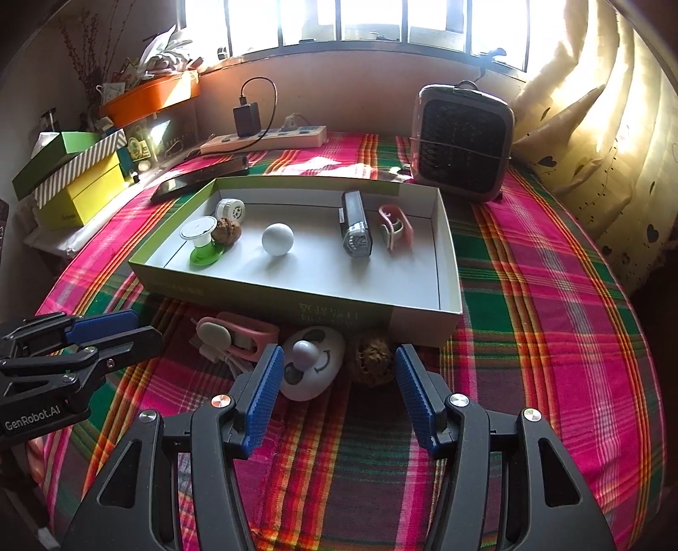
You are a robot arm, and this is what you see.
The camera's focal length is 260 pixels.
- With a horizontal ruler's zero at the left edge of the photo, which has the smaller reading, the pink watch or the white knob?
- The white knob
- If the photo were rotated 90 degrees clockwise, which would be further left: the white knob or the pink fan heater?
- The white knob
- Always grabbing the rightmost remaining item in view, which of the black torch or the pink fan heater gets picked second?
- The black torch
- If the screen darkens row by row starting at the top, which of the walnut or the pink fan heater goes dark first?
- The pink fan heater
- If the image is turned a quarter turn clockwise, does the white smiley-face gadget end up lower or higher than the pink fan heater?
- Higher
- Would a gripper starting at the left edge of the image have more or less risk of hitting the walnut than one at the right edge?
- More
